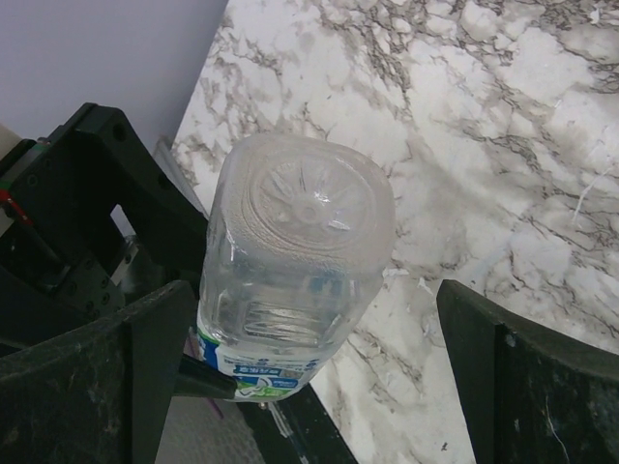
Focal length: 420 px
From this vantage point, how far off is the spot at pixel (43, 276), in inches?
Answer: 7.7
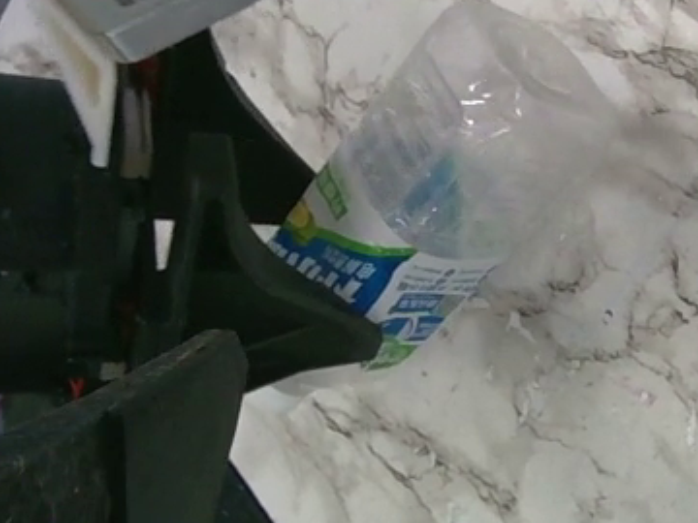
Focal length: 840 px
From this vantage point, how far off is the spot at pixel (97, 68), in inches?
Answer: 8.0
